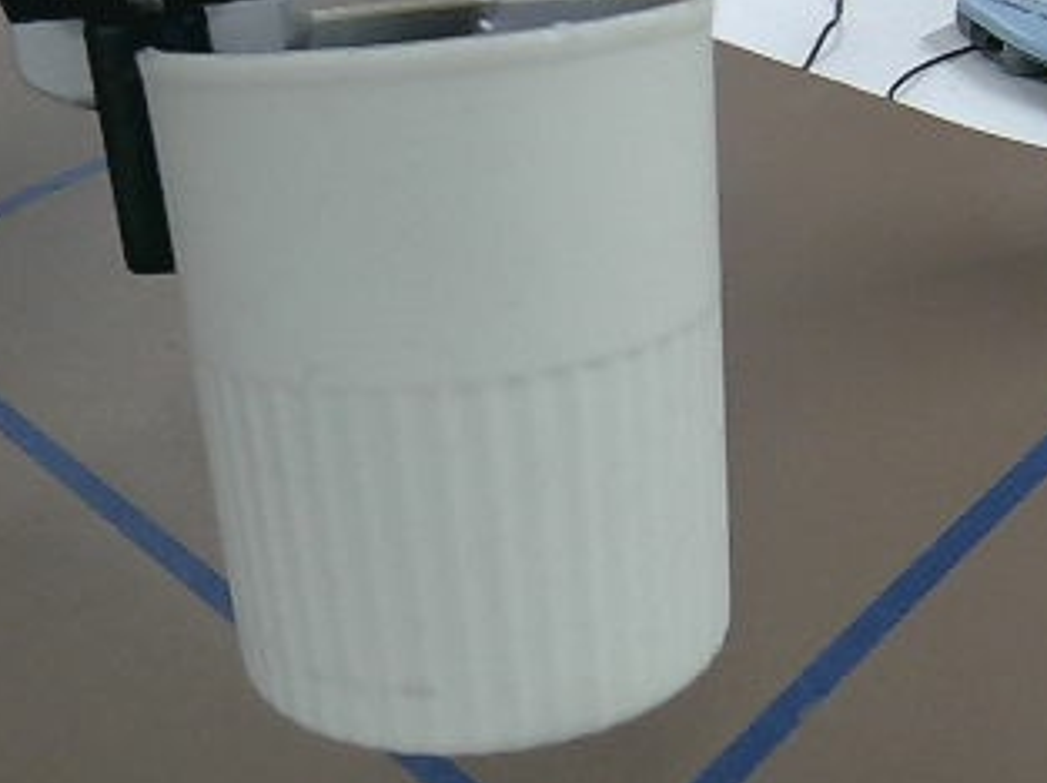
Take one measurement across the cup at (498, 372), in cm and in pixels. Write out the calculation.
True size ~ 8.2 cm
Endpoints: (198, 400), (721, 352)
Size in pixels = sqrt((721 - 198)**2 + (400 - 352)**2) = 525 px
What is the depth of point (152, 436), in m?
0.53
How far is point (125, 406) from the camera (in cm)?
54.5
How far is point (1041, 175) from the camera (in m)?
0.64
